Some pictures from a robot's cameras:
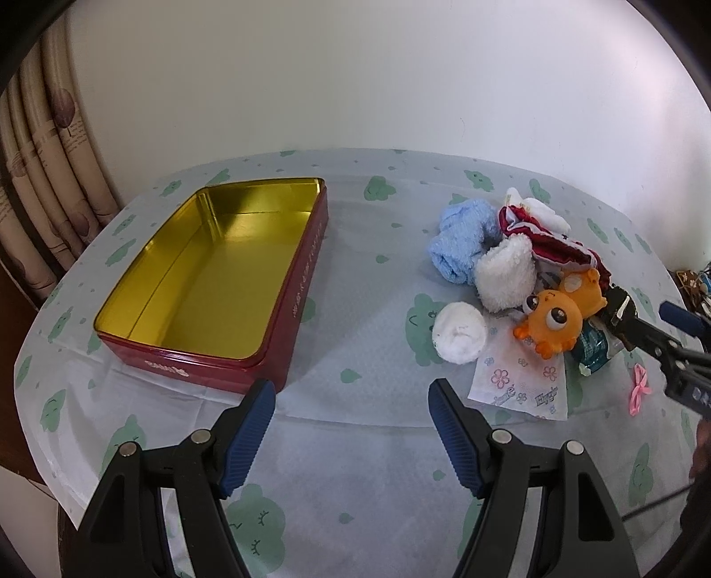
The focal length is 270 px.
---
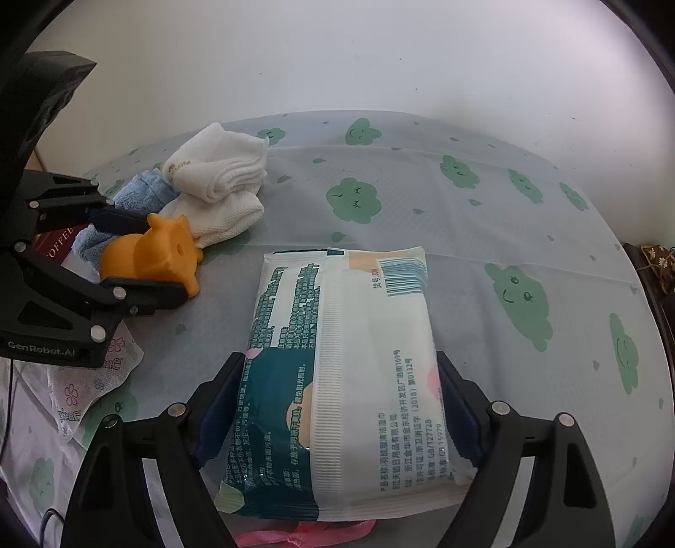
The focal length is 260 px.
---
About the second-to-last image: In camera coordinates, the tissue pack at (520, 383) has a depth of 6.5 inches.
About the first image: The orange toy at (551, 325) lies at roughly 6.2 inches from the camera.
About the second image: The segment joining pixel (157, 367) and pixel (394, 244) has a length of 6.5 inches.
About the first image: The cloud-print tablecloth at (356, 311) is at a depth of 9.0 inches.
